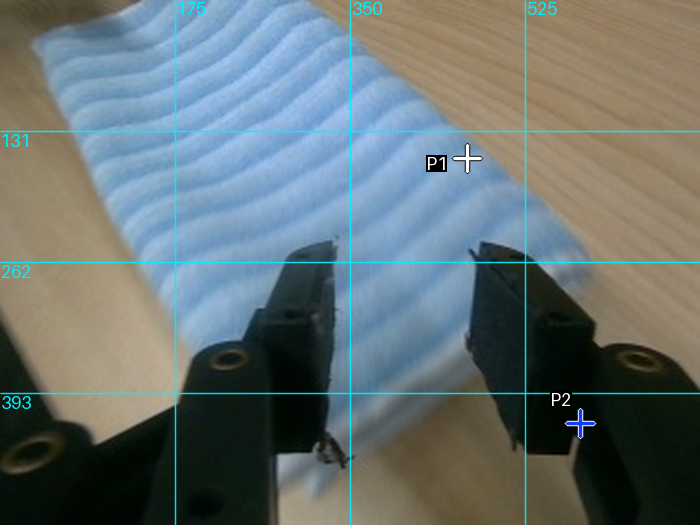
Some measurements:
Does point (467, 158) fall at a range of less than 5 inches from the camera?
No.

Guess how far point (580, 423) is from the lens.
2.9 inches.

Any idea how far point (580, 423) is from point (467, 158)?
5.4 inches.

